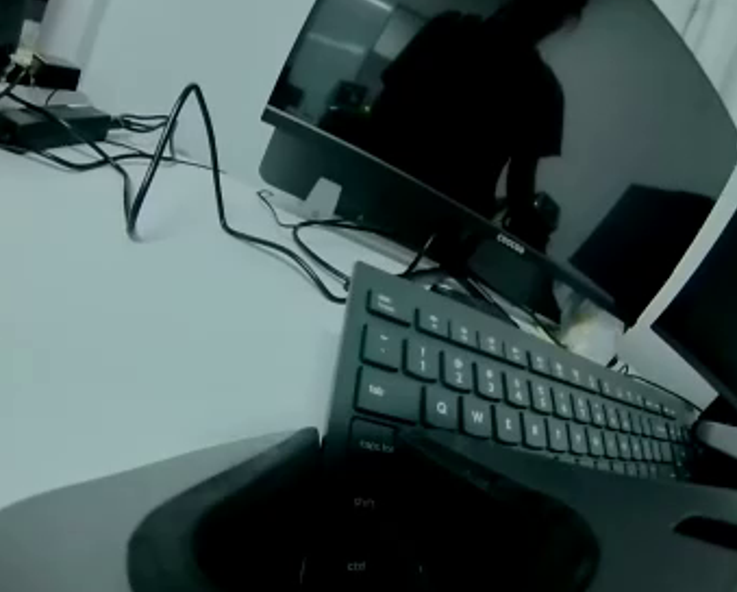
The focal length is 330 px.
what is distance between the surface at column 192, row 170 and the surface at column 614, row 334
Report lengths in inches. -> 27.1
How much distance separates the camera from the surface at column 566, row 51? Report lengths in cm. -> 26.6
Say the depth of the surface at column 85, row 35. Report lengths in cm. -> 33.1
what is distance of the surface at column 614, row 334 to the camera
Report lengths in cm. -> 48.7
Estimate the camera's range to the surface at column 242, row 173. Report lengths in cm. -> 46.8
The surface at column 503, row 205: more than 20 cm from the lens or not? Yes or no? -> yes
